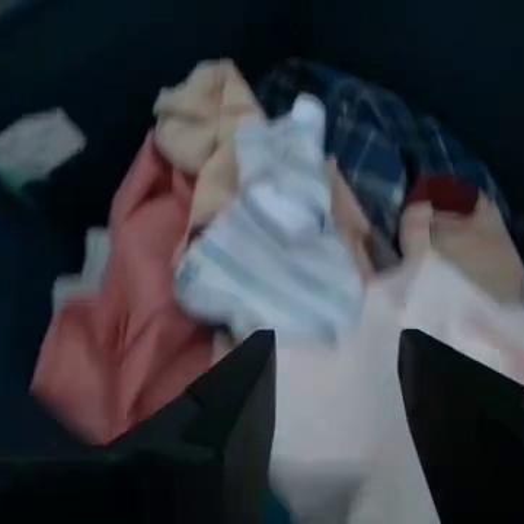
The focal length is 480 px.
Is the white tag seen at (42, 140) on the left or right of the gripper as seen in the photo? Left.
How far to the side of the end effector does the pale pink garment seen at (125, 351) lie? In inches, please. Left by 3.5 inches.
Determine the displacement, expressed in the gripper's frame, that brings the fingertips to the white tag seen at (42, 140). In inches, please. Left by 6.2 inches, then up by 1.1 inches, then forward by 7.3 inches.
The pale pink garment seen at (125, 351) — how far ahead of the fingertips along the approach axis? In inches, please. 3.8 inches.
